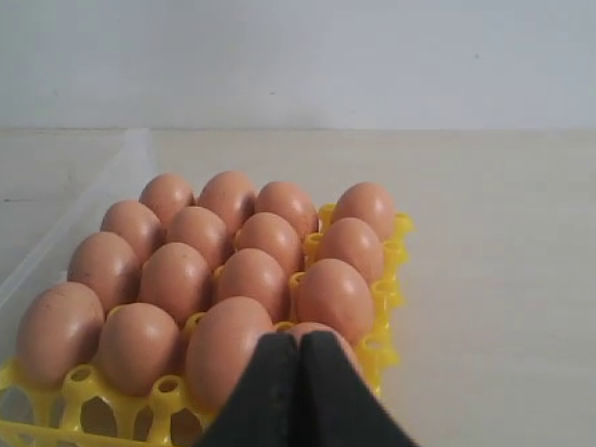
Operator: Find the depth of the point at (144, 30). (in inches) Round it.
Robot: approx. 27 inches
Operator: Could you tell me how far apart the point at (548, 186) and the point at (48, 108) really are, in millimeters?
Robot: approx. 536 millimeters
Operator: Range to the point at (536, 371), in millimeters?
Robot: approx. 393 millimeters
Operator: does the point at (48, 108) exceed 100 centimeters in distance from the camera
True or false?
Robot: false
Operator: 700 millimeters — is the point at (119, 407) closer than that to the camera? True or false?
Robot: true
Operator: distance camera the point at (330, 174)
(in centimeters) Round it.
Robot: approx. 62 centimeters
